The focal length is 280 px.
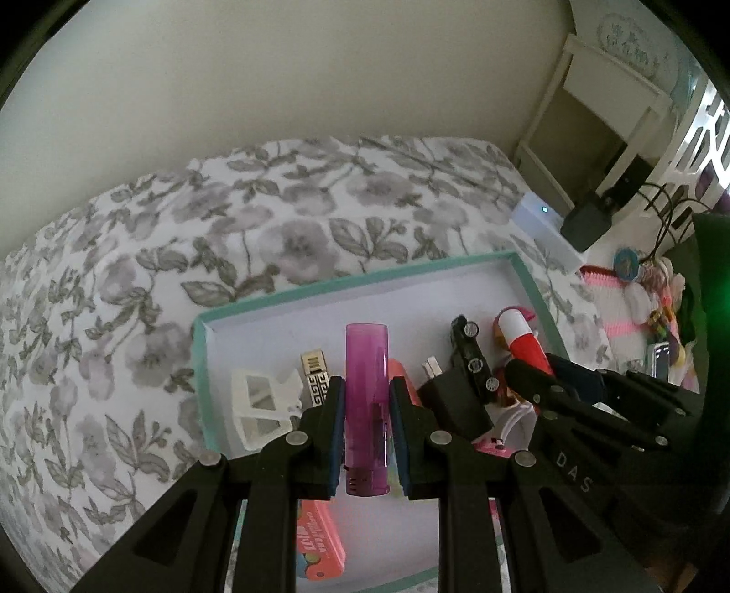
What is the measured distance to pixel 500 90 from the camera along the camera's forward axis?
33.2 centimetres

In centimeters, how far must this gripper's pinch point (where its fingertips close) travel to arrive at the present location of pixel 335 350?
8.8

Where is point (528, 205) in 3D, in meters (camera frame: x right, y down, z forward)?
(0.204, -0.134, 0.286)

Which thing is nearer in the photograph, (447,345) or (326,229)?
(447,345)

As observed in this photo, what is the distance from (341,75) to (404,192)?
21.6 cm

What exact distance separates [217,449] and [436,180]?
1.187 feet

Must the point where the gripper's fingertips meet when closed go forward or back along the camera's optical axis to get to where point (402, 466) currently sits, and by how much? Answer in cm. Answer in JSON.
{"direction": "back", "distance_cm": 5.4}

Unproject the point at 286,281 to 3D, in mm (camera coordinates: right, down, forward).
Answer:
(-68, -28, 239)

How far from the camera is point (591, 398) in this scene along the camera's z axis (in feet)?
0.39

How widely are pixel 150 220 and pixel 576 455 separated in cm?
41.5

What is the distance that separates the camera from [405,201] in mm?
295

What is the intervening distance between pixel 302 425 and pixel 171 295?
21.5 cm

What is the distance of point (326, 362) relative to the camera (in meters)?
0.21

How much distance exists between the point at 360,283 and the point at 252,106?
0.33 m

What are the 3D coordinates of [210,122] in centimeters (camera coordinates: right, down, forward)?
(-22.6, -28.0, 29.6)

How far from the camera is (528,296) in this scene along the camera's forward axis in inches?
9.51

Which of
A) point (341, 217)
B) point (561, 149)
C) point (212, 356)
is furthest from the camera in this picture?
point (561, 149)

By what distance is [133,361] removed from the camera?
0.19m

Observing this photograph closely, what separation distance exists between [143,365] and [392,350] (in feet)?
0.73

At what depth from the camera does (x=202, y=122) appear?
29.1 centimetres

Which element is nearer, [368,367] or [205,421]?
[368,367]

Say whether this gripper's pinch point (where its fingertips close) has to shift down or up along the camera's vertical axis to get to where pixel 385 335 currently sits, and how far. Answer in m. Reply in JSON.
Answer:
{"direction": "up", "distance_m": 0.025}

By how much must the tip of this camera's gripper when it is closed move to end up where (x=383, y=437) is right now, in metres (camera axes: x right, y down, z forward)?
(0.009, 0.020, -0.016)

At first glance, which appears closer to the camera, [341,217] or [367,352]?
[367,352]

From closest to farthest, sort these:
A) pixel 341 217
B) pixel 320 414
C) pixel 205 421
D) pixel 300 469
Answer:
1. pixel 300 469
2. pixel 320 414
3. pixel 205 421
4. pixel 341 217

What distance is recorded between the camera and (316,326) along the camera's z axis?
0.726 feet

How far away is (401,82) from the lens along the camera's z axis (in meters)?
0.32
